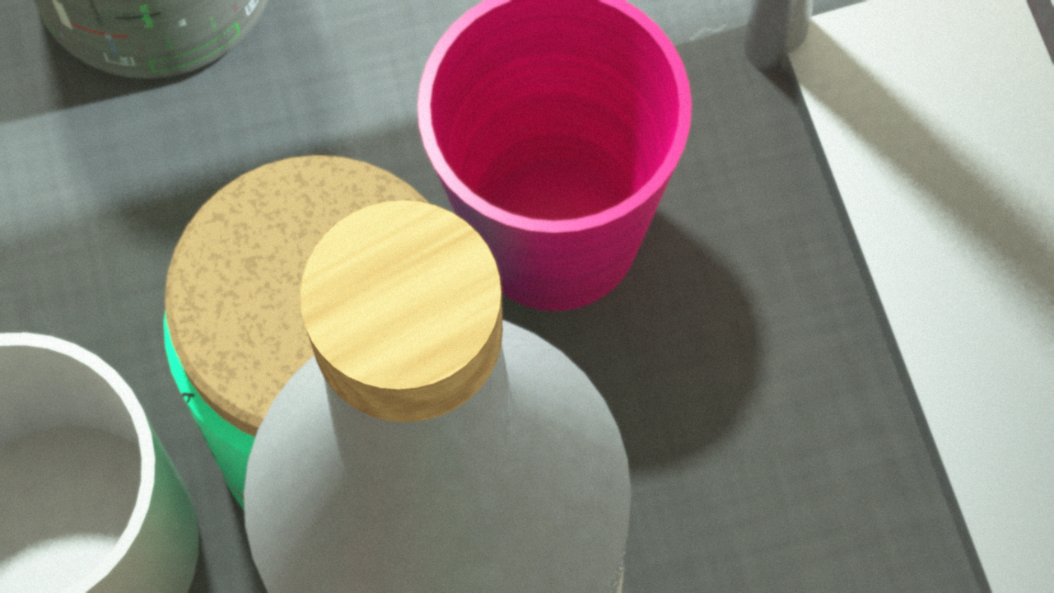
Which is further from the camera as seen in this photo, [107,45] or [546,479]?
[107,45]

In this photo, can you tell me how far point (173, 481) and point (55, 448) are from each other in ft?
0.19

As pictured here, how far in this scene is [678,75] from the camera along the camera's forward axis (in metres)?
0.59

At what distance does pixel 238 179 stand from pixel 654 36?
11.6 centimetres

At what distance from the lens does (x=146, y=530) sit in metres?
0.57

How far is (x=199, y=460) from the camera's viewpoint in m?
0.65

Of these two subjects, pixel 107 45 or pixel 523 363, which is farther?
pixel 107 45

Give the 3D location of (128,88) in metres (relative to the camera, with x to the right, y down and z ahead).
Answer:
(-0.119, -0.062, 0.691)

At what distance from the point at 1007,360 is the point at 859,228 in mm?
56

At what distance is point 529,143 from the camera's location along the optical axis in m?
0.67

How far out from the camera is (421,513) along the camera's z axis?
0.40 m

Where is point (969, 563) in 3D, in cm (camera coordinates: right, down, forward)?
(12.2, 7.4, 64.0)

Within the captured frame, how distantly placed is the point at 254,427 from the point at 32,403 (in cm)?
11.4

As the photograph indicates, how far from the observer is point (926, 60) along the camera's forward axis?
2.223 ft

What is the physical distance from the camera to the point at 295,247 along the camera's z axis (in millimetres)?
551

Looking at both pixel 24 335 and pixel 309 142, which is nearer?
pixel 24 335

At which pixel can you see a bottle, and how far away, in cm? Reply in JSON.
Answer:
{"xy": [431, 431], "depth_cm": 36.7}

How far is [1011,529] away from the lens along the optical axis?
2.066ft
